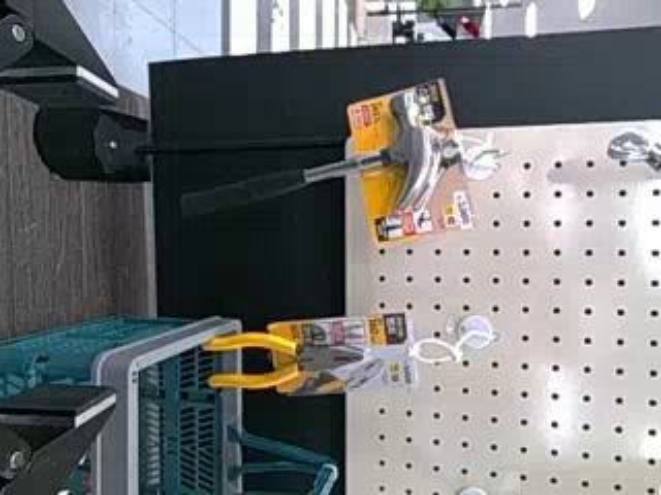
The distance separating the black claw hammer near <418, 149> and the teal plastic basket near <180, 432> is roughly 40.1 centimeters.
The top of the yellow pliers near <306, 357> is 28.0 centimeters above the work surface.
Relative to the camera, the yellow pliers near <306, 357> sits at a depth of 40.6 centimeters.
